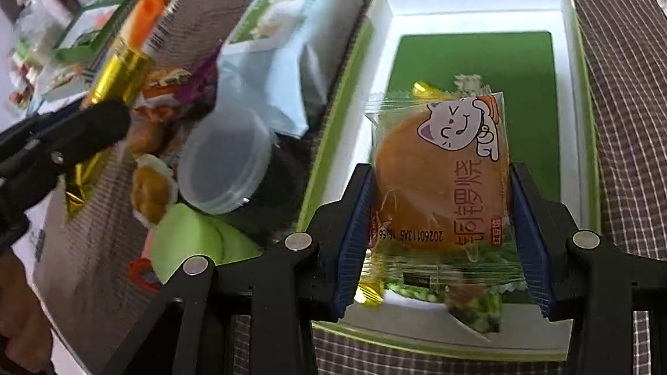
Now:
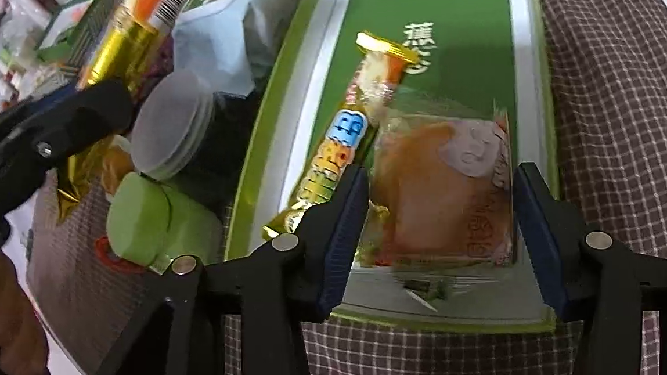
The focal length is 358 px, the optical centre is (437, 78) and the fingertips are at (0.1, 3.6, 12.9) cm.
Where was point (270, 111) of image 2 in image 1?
[327, 155]
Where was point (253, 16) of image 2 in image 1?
[307, 56]
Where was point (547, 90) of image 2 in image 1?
[589, 147]
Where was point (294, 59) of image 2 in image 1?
[348, 104]
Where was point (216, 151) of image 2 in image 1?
[271, 189]
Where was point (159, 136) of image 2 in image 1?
[214, 171]
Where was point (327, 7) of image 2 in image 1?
[376, 51]
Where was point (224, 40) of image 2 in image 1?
[278, 78]
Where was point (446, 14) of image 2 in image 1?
[493, 66]
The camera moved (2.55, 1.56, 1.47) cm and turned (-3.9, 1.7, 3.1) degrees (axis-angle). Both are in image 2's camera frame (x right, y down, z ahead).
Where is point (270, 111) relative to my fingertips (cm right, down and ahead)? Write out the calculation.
Match in image 1: (327, 155)
Lens distortion: too large to triangulate
Depth ≈ 18.2 cm
Right of the camera ≈ -9.2 cm
Down from the camera ≈ 1.8 cm
Offset = (right, down, depth) − fingertips = (-9.2, 1.8, 18.2) − (0.1, 3.6, 12.9) = (-9.3, -1.8, 5.3) cm
If I closed now, would that point be between the fingertips? no
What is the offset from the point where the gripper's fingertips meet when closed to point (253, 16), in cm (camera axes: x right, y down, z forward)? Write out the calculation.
Match in image 1: (307, 56)
Lens distortion: too large to triangulate
Depth ≈ 20.6 cm
Right of the camera ≈ -11.9 cm
Down from the camera ≈ -4.0 cm
Offset = (right, down, depth) − fingertips = (-11.9, -4.0, 20.6) − (0.1, 3.6, 12.9) = (-12.0, -7.6, 7.7) cm
If I closed now, would that point be between the fingertips? no
